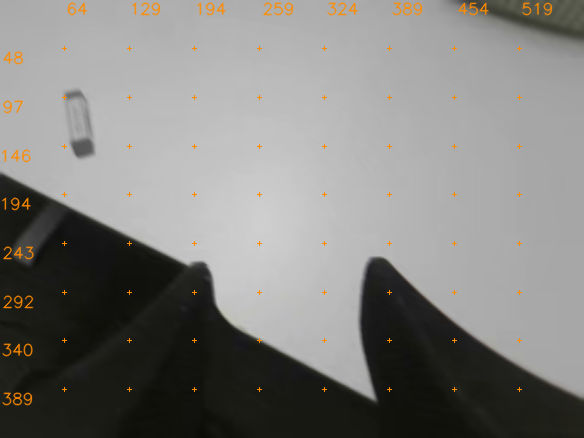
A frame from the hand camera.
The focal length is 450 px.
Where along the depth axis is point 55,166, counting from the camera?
36 cm.
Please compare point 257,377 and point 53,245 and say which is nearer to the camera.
Point 257,377.
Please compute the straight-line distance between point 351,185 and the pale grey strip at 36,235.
101 cm.
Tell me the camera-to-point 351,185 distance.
35 cm.
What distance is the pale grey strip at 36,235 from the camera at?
110 cm.
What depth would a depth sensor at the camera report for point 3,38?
42 cm.
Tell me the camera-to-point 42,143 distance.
37 cm.
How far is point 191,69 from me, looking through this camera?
41 cm.
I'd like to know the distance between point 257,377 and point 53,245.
59 cm.
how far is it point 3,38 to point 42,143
13 cm.
